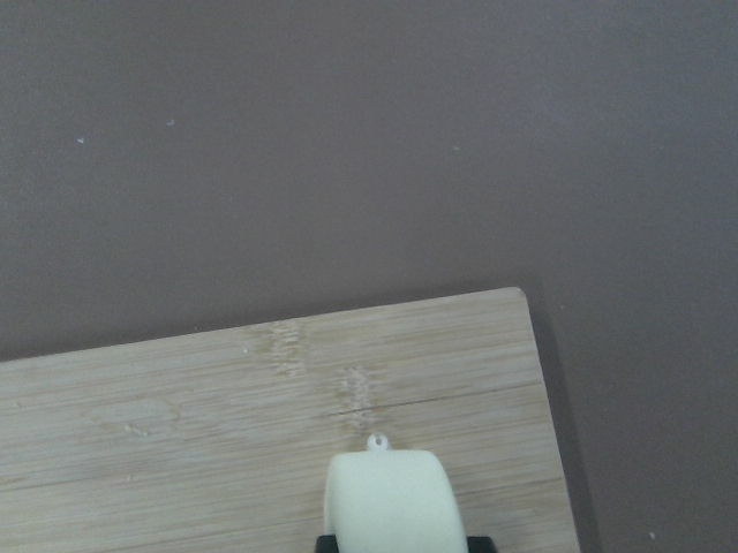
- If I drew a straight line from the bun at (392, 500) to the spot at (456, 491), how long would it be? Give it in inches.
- roughly 1.5 inches
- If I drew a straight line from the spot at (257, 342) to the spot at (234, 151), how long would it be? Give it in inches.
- roughly 3.2 inches
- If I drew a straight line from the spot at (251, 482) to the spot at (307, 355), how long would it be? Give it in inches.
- roughly 1.7 inches
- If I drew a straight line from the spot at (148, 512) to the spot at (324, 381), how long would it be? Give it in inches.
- roughly 2.7 inches
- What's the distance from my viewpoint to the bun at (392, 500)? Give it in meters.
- That's 0.143 meters.
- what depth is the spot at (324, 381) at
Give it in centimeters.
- Maybe 18.0 centimeters.
